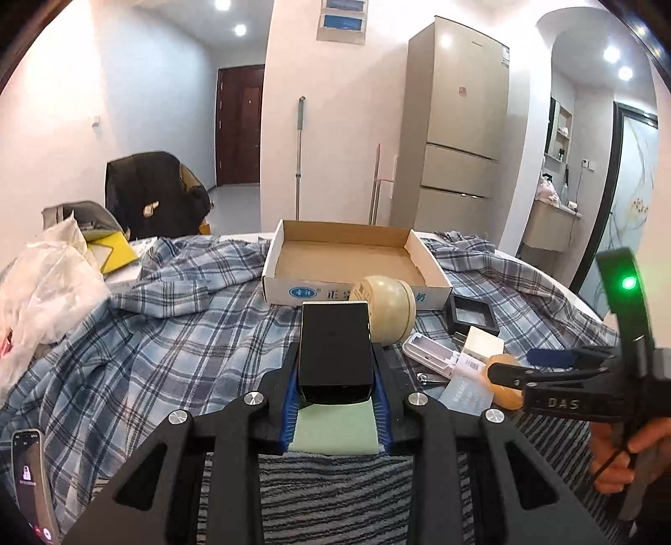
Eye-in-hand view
Operator: width of the small black box at pixel (336,349)? Use centimetres. Use a full sentence.
Robot: For the small black box at pixel (336,349), the width is 3.0 cm.
Operator: what is distance of the small black box at pixel (336,349) to the camera
Use centimetres. Use a full sentence.
Robot: The small black box at pixel (336,349) has a depth from the camera of 10.3 cm.
Operator: Kindly provide the distance between the cardboard box at pixel (315,260) and the small black box at pixel (336,349). Use centimetres. Use a full sentence.
Robot: The distance separating the cardboard box at pixel (315,260) and the small black box at pixel (336,349) is roughly 31.4 cm.
